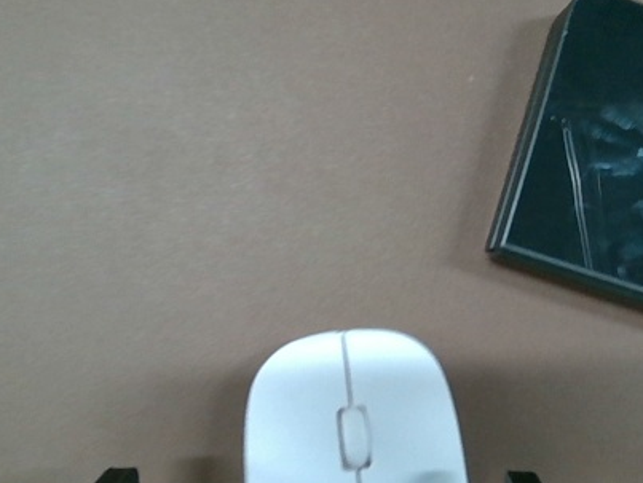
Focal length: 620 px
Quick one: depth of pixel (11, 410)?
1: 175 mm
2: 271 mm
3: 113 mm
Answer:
1
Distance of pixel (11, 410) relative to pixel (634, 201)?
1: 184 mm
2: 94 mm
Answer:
1
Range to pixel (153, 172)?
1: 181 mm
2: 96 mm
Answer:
1
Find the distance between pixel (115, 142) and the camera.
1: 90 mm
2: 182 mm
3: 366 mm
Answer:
2
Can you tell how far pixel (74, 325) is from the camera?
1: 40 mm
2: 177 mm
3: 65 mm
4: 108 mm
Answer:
2
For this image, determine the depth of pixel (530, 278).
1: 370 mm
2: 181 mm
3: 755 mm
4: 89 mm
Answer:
2
